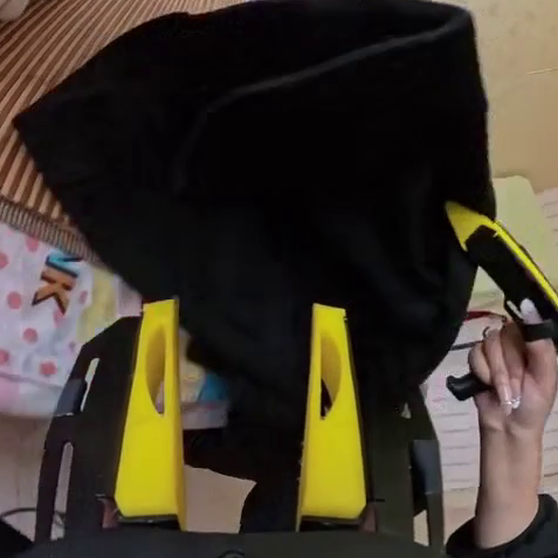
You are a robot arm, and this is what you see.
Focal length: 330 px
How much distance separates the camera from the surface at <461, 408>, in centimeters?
The depth is 202.0 cm.
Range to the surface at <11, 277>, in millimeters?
Close to 142 mm.
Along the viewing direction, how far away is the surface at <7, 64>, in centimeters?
That's 14.9 cm.
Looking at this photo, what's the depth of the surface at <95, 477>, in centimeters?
Approximately 5.7 cm.
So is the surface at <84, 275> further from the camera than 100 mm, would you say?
Yes
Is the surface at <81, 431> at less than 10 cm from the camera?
Yes
